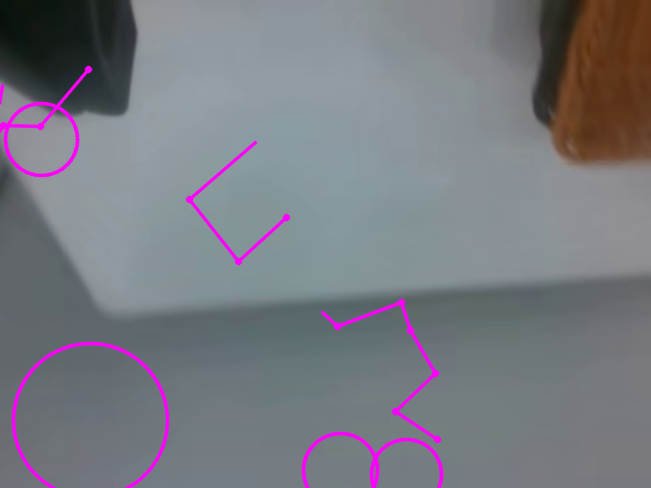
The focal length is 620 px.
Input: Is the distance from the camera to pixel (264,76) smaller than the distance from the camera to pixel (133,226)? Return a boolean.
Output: true
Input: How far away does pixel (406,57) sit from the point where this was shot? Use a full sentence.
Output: The distance from the camera to pixel (406,57) comes out to 0.477m.
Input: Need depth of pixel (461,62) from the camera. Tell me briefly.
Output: In this image, the depth of pixel (461,62) is roughly 0.481m.
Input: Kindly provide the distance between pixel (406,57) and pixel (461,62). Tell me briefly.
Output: The distance from pixel (406,57) to pixel (461,62) is 0.043m.
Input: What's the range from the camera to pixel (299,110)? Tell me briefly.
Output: From the viewpoint of this photo, pixel (299,110) is 0.509m away.
